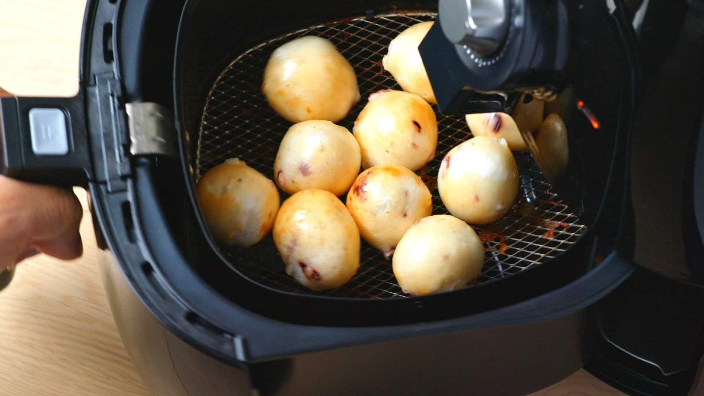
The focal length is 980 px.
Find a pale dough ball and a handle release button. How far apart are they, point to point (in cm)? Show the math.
Pale dough ball: at (316, 239), depth ≈ 50.4 cm
Handle release button: at (48, 132), depth ≈ 45.6 cm
Difference across the image ≈ 13.4 cm
Depth difference = 50.4 − 45.6 = 4.8 cm
Distance = √(difference across the image² + depth difference²) = √(13.4² + 4.8²) = 14.2 cm
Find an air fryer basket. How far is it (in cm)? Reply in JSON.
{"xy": [264, 132], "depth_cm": 57.3}
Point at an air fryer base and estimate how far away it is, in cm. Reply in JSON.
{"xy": [356, 363], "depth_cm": 44.1}
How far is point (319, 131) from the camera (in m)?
0.534
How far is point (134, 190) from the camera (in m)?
0.460
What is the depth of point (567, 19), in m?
0.422
